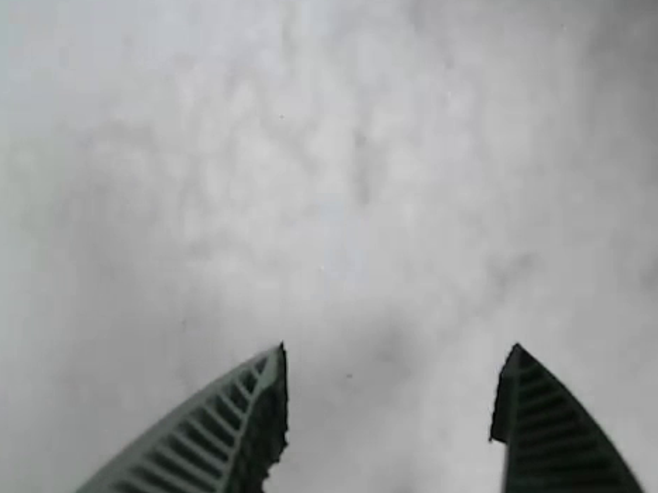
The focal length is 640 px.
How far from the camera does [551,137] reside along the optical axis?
0.148m

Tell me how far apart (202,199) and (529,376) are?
9.0 centimetres

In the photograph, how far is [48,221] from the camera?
17.1cm

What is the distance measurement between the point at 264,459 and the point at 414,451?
0.155ft

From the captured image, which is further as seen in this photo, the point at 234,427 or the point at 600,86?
the point at 600,86

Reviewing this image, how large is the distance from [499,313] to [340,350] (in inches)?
1.45

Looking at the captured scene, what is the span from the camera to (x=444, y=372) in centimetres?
14.5

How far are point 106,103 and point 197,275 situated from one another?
0.182 feet

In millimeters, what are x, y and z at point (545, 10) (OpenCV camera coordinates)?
(51, -55, 152)

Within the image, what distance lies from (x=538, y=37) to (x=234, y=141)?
77mm

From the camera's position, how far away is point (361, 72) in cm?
15.9

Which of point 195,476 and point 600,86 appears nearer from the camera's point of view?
point 195,476

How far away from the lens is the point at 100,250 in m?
0.166

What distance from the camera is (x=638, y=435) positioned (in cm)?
13.6

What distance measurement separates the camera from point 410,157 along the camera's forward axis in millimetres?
153

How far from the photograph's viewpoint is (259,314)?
0.155 meters

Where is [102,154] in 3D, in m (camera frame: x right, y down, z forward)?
(-0.061, -0.025, 0.171)

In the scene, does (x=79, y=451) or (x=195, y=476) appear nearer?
(x=195, y=476)

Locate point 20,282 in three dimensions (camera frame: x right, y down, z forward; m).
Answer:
(-0.082, 0.010, 0.170)

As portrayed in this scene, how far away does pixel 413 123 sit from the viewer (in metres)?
0.154

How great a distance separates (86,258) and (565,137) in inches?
4.80
